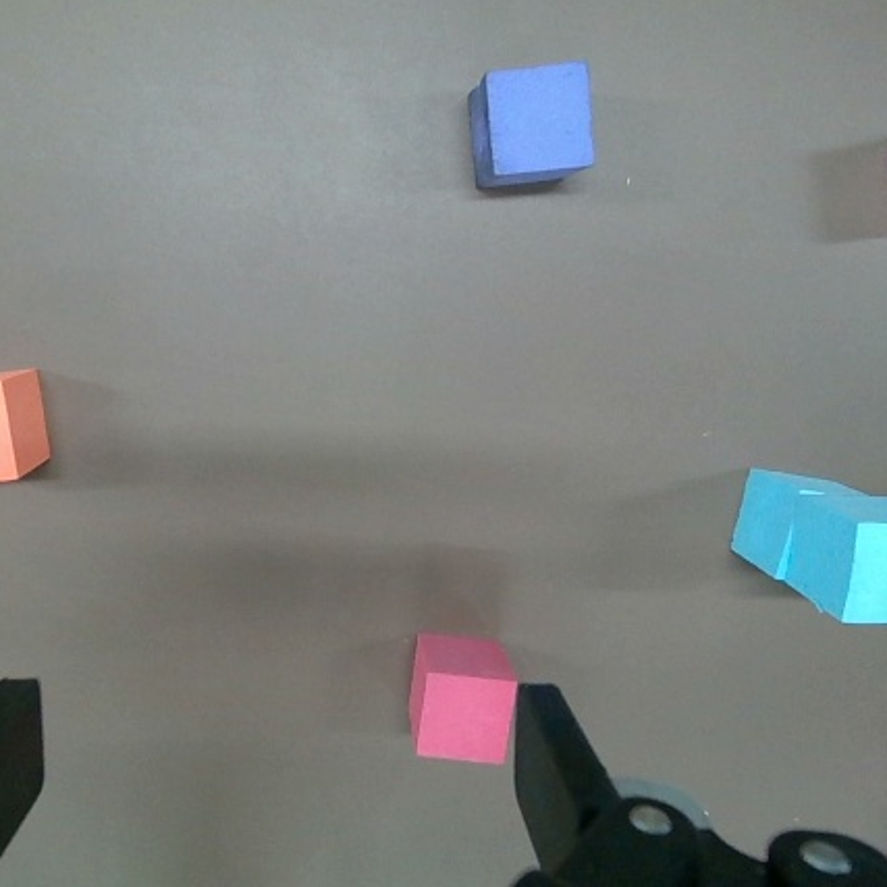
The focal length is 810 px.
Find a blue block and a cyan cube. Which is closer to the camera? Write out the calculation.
Blue block: pixel (530, 119), depth ≈ 46.2 cm
Cyan cube: pixel (763, 534), depth ≈ 52.7 cm
Comparison: 46.2 < 52.7
Closer to the camera: blue block
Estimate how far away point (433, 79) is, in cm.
51.7
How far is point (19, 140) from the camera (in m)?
0.523
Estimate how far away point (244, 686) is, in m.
0.580
